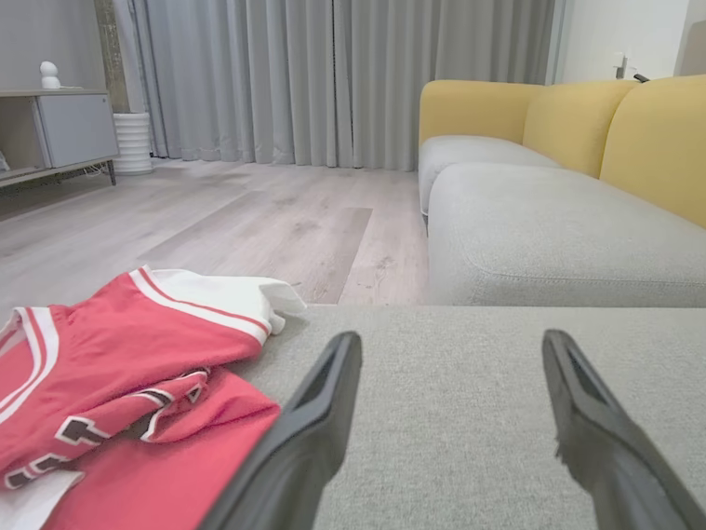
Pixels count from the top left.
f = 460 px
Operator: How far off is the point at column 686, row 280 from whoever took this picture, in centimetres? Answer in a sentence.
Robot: The point at column 686, row 280 appears at a camera distance of 59.8 cm.
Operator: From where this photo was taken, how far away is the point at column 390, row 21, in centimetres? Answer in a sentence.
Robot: The camera is separated from the point at column 390, row 21 by 342.2 cm.
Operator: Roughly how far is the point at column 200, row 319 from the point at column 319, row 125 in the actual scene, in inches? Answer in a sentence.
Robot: As the crow flies, the point at column 200, row 319 to the point at column 319, row 125 is 139.1 in.
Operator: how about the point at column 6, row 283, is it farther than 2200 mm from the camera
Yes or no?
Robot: No.
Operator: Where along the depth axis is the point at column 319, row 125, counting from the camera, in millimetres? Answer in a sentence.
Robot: Looking through the camera, the point at column 319, row 125 is about 3697 mm away.
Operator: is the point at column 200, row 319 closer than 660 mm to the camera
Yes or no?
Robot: Yes.
